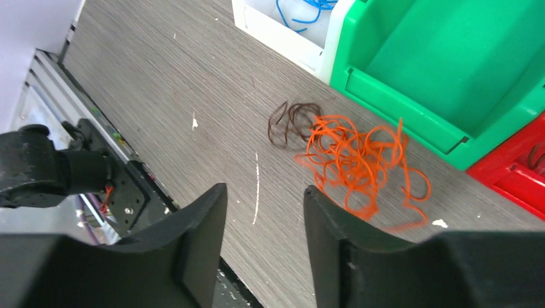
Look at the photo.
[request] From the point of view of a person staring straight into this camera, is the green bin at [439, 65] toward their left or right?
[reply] Left
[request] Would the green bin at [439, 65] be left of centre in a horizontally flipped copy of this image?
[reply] Yes
